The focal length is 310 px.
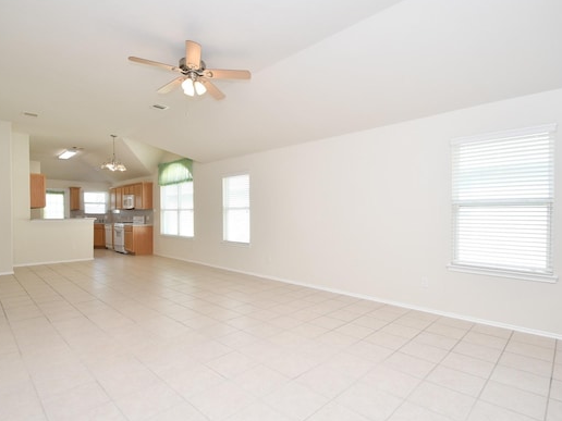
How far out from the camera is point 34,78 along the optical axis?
158 inches

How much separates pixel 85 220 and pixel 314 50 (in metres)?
7.50

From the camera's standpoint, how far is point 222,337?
3.16m

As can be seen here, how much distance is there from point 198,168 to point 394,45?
5.68 meters

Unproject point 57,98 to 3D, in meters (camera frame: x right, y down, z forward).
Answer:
(-3.42, -1.72, 4.70)

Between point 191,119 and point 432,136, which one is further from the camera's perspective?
point 191,119

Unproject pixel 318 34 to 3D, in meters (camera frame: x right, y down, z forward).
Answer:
(0.37, -1.74, 3.04)

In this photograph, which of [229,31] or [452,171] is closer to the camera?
[229,31]

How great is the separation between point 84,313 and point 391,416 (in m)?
3.71

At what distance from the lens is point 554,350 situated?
113 inches

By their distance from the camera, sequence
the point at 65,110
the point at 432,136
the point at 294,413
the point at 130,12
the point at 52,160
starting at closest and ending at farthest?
the point at 294,413 < the point at 130,12 < the point at 432,136 < the point at 65,110 < the point at 52,160

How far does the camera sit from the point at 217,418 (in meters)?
1.91

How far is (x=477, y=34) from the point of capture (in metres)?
2.72

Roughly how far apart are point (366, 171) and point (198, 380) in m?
3.46

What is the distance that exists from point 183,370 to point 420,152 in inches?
143

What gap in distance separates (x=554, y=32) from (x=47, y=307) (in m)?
6.28

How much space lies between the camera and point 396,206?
13.8 feet

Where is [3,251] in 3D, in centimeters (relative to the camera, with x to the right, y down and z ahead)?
(-548, 82, 606)

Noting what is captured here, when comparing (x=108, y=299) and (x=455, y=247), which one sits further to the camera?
(x=108, y=299)

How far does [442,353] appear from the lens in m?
2.82

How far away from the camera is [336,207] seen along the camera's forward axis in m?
4.92

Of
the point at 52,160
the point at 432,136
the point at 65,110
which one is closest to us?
the point at 432,136

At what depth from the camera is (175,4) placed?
257 centimetres
